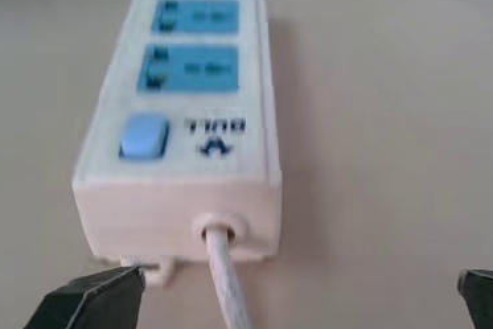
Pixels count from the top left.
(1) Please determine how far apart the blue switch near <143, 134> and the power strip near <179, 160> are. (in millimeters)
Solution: That's roughly 14 millimetres.
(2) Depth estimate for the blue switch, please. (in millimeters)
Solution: That's 151 millimetres.
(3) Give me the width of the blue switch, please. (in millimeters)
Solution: Maybe 13 millimetres.
